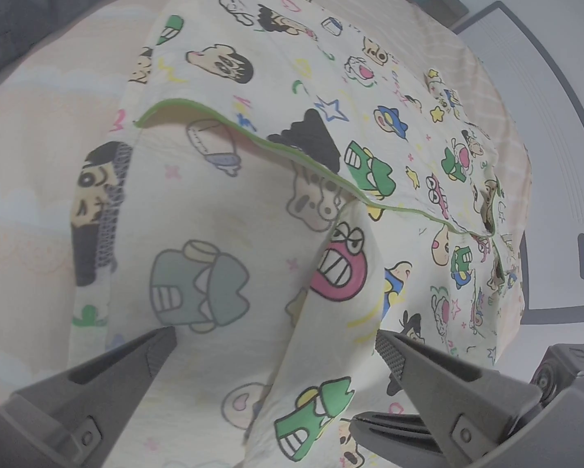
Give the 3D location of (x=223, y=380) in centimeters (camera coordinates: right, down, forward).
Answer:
(-3.1, 6.9, 8.5)

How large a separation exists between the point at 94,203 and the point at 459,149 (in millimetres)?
401

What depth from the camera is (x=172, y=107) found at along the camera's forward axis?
0.087 m

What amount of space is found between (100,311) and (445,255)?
10.57 inches

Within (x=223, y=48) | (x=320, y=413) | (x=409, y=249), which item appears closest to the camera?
(x=320, y=413)

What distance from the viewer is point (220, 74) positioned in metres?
0.097

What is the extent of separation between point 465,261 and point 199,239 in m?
0.283

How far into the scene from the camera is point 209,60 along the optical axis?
0.318 ft

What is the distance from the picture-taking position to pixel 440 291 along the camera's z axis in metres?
0.181

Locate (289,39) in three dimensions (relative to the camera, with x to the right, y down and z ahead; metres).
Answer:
(0.001, -0.163, 0.139)

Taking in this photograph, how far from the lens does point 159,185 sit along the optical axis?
0.249 ft

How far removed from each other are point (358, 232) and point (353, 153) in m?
0.061

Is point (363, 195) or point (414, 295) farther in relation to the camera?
point (414, 295)

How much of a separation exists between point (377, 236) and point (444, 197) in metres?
0.131

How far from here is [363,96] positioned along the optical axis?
0.168 m

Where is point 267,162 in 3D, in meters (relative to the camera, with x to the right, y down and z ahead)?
(-0.014, -0.040, 0.113)

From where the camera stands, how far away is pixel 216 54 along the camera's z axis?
103 mm

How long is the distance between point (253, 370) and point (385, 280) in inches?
3.70

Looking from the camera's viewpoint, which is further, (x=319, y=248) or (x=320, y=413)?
(x=319, y=248)

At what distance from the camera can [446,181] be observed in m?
0.217

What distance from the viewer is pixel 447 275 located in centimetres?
19.1

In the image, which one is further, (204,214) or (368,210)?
(368,210)

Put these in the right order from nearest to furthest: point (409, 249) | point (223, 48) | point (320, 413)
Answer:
1. point (320, 413)
2. point (223, 48)
3. point (409, 249)
